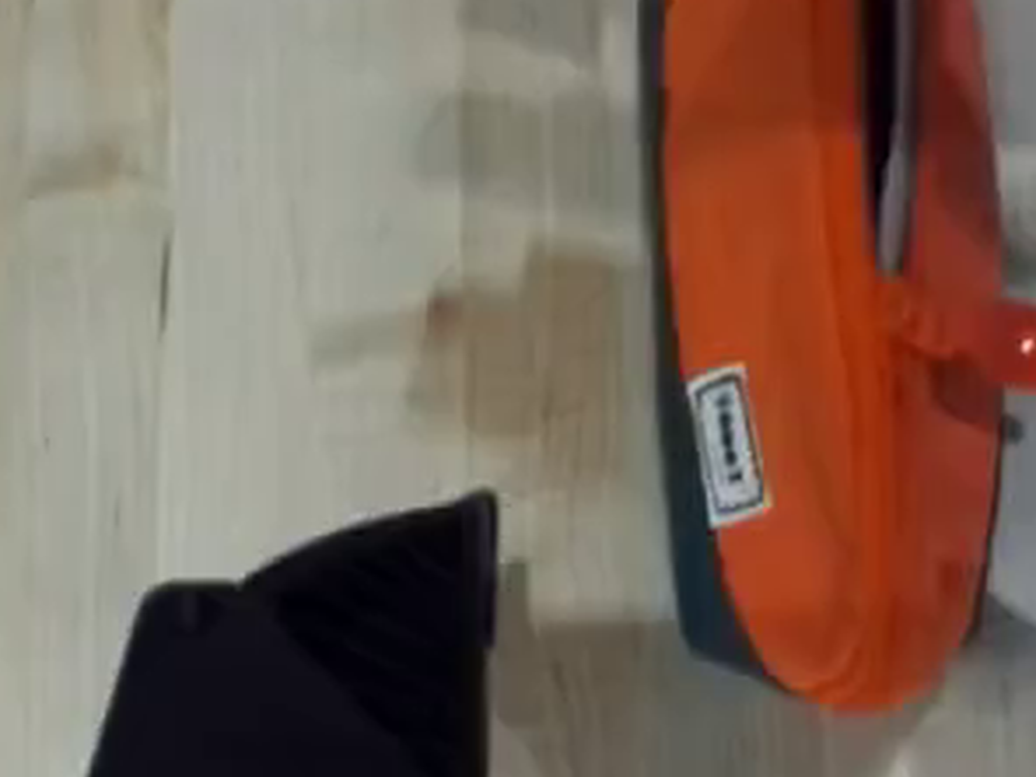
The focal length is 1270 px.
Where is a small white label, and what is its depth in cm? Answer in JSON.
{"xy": [729, 439], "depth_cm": 30.6}
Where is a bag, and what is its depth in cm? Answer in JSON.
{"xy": [845, 267], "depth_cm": 25.9}
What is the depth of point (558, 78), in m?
0.39
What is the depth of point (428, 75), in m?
0.39
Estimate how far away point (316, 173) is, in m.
0.39
